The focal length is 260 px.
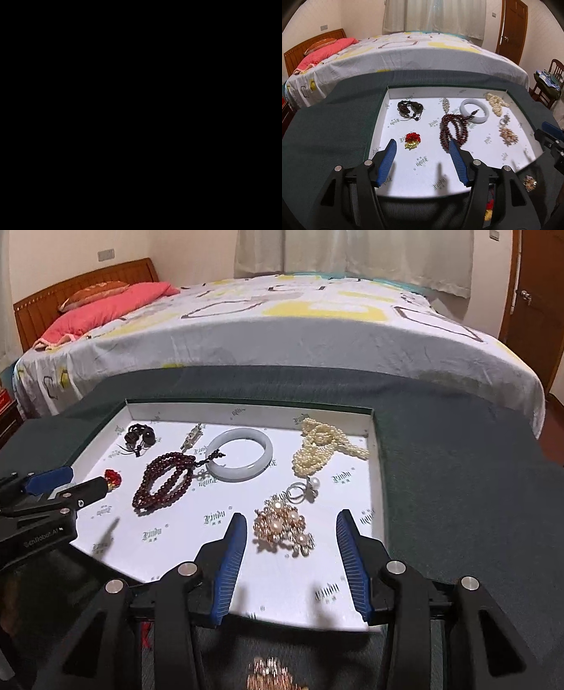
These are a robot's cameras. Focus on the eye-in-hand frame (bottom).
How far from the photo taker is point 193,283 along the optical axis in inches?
64.90

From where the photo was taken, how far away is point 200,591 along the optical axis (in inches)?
2.72

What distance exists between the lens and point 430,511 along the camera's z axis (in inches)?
7.92

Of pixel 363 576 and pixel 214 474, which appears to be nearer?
pixel 363 576

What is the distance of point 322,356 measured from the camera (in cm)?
43.2

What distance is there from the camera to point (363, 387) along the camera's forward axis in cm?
37.7

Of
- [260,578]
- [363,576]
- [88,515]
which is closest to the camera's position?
[363,576]

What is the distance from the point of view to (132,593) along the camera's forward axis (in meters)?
0.066

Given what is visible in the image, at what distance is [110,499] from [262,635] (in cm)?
20.0

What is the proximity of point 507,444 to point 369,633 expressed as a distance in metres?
0.330

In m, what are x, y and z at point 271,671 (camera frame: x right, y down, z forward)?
(-0.008, 0.127, 0.116)

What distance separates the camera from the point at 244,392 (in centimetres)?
37.9

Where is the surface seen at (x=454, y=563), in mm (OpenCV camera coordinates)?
(138, 84, 160)

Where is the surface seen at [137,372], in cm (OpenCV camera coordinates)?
(-33.8, -19.9, 50.5)

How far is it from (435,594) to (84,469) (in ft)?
1.130

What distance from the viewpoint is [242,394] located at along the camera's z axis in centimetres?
37.4

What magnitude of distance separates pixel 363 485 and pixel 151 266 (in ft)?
8.022

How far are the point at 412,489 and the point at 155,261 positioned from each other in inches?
98.00

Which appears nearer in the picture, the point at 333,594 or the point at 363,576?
the point at 363,576

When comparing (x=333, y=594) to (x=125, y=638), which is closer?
(x=125, y=638)

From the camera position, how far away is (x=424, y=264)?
43.40 inches

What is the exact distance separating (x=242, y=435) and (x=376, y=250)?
1692mm

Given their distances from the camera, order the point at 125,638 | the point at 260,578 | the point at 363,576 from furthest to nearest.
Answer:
the point at 260,578 → the point at 363,576 → the point at 125,638
